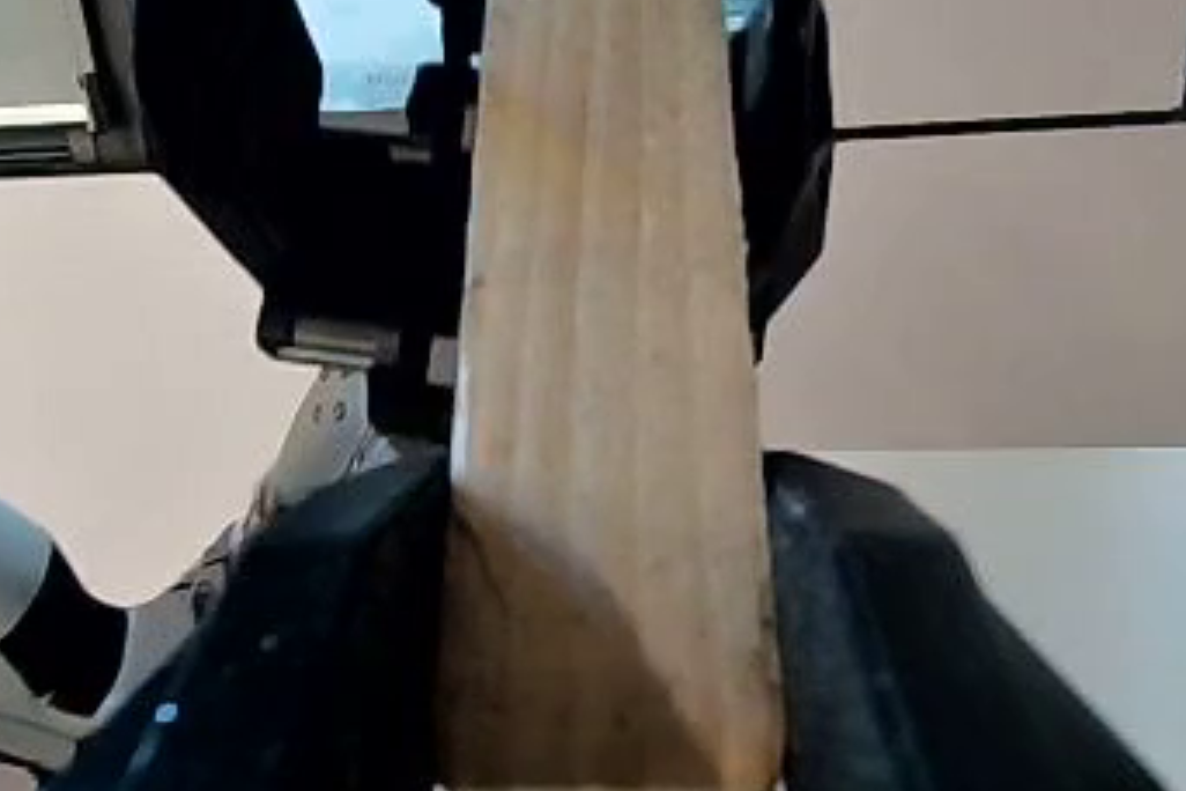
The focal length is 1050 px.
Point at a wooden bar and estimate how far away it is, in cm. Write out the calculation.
Pixel: (598, 289)
Opposite edges: (466, 256), (743, 256)
Apparent size = 743 − 466 = 277 px
Real size ≈ 2.9 cm
Distance = focal length × real size / apparent size = 1050 × 2.9 / 277 = 11.0 cm
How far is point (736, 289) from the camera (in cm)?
10.7
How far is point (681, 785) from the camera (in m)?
0.08
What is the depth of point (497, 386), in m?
0.10
